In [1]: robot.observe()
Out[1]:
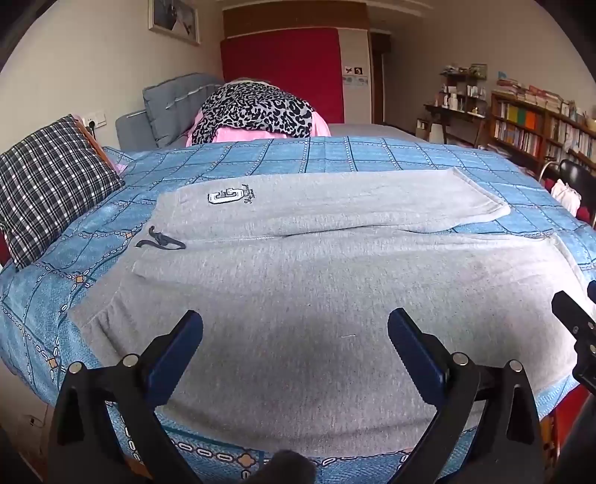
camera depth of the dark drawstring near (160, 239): 275 mm.
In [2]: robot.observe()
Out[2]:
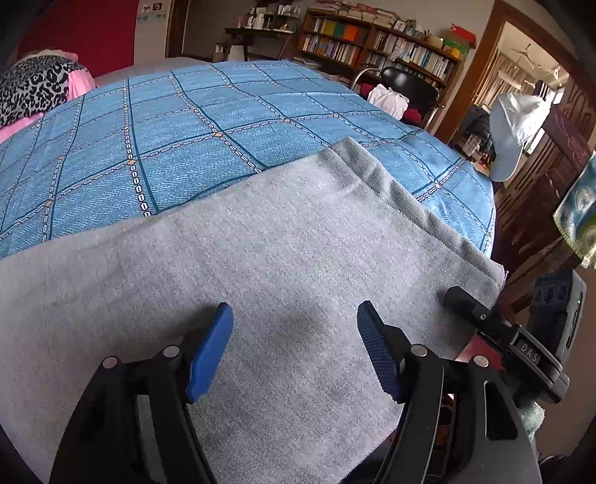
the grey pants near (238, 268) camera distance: 142 mm.
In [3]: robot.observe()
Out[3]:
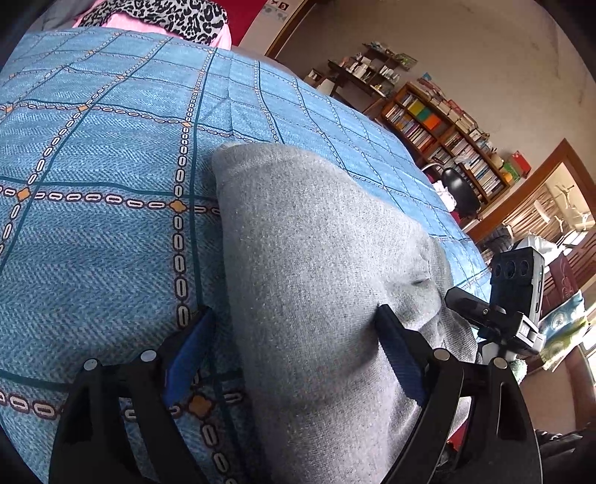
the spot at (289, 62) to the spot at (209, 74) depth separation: 3175 mm.
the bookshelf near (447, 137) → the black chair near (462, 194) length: 753 mm.
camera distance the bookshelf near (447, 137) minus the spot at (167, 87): 1484 mm.
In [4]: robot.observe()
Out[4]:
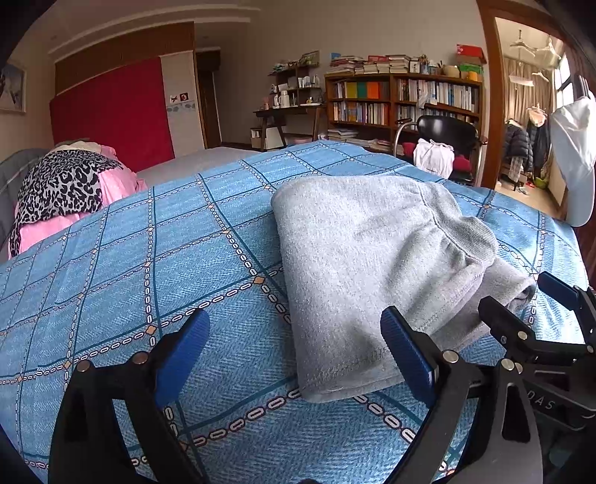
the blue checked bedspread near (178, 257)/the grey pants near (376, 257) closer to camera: The grey pants.
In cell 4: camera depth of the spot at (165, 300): 218 mm.
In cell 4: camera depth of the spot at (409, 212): 228 mm.
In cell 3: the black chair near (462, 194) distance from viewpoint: 1417 mm.
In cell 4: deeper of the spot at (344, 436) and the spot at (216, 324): The spot at (216, 324).
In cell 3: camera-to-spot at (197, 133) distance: 205 mm.
